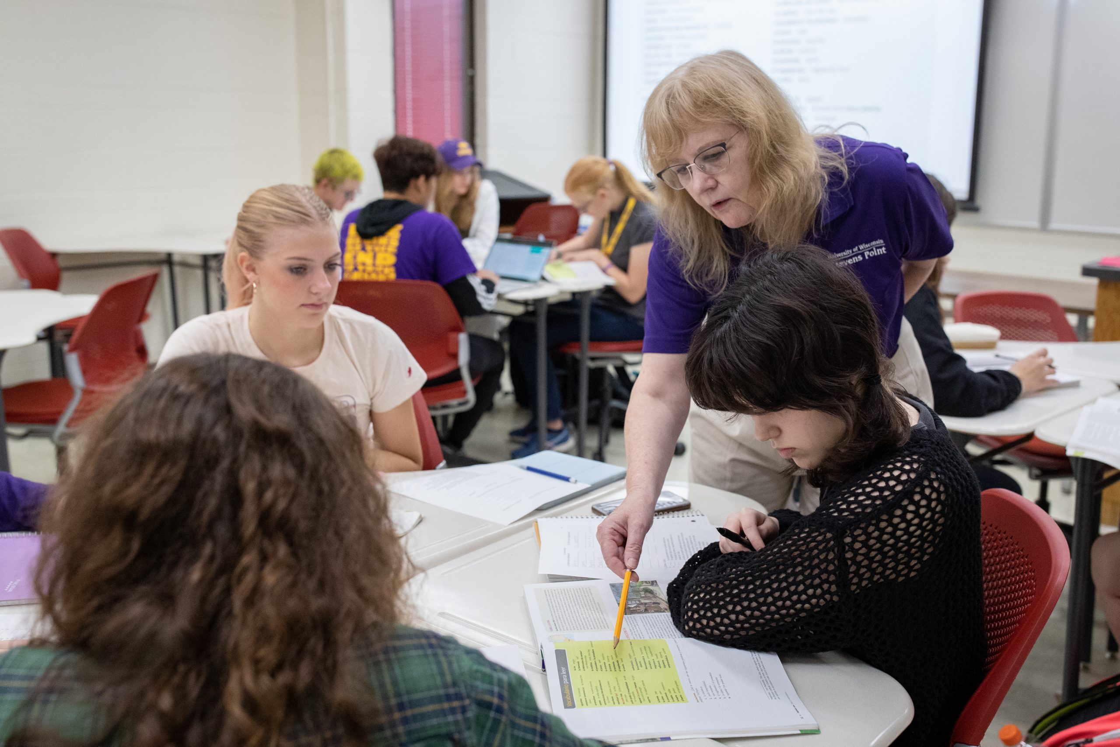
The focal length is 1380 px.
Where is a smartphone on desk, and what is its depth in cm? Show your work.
Position in the image: (662, 504)
Opposite edges: (591, 507), (690, 503)
Apparent size = sqrt((690 - 591)^2 + (507 - 503)^2) = 99 px
True size: about 14.9 cm
Distance from the camera = focal length * true size / apparent size = 1380 * 14.9 / 99 = 207.7 cm
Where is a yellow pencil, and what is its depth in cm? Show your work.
Position in the image: (622, 607)
Opposite edges: (615, 647), (627, 568)
Apparent size = sqrt((627 - 615)^2 + (647 - 568)^2) = 80 px
True size: about 9.7 cm
Distance from the camera = focal length * true size / apparent size = 1380 * 9.7 / 80 = 167.3 cm
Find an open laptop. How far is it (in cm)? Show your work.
Position in the image: (518, 262)
Opposite edges: (485, 269), (551, 250)
Apparent size = sqrt((551 - 485)^2 + (269 - 250)^2) = 69 px
True size: about 20.8 cm
Distance from the camera = focal length * true size / apparent size = 1380 * 20.8 / 69 = 416.0 cm
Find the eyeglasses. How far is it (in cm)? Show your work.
Position in the image: (700, 161)
Opposite edges: (664, 181), (737, 133)
Apparent size = sqrt((737 - 664)^2 + (181 - 133)^2) = 87 px
True size: about 12.3 cm
Distance from the camera = focal length * true size / apparent size = 1380 * 12.3 / 87 = 195.1 cm
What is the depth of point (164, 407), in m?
1.245
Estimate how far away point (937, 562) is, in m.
1.610
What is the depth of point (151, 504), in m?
1.217
